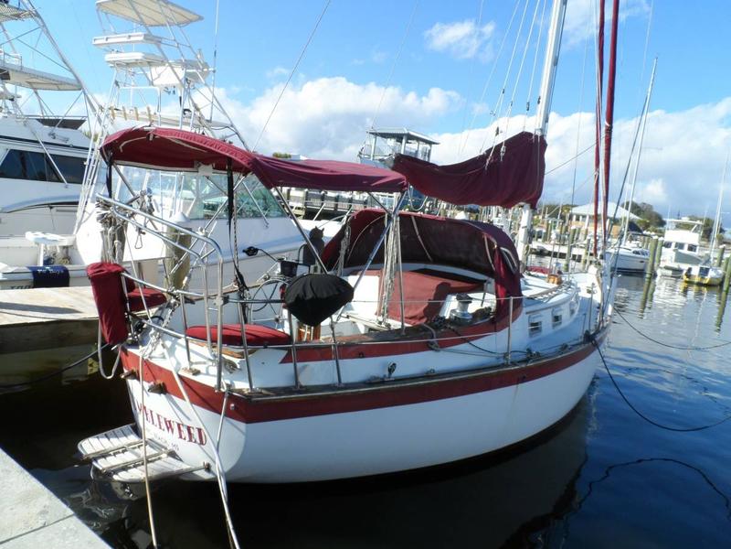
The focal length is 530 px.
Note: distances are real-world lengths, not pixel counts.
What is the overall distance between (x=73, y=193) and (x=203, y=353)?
12.6m

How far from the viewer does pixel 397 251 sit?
571cm

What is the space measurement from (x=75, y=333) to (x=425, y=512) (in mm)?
5181

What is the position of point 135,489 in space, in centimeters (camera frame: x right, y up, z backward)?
(-230, -215, -527)

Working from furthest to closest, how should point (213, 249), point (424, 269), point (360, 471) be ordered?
point (424, 269), point (360, 471), point (213, 249)

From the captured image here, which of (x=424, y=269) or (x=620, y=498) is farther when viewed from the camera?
(x=424, y=269)

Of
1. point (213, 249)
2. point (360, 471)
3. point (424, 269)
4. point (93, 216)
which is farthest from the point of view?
point (93, 216)

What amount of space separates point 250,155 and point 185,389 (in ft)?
6.76

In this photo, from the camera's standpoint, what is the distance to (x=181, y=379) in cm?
454

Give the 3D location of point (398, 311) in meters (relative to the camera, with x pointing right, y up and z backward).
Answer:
(0.40, -0.44, -6.24)

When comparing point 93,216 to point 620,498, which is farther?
point 93,216

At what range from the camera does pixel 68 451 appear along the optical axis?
6.07 m

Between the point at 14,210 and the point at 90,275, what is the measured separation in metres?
11.5

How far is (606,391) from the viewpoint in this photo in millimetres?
9758

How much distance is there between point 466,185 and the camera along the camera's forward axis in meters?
6.47

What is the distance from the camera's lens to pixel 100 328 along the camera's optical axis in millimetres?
4941

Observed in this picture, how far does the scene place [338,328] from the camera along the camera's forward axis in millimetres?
6336

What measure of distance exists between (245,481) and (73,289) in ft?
19.2

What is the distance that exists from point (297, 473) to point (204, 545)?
0.97m

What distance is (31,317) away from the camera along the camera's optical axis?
688 centimetres

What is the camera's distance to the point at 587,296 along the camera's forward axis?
10016mm

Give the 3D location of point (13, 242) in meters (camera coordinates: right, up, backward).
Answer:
(-7.38, 0.66, -11.03)

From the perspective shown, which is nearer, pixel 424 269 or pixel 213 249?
pixel 213 249
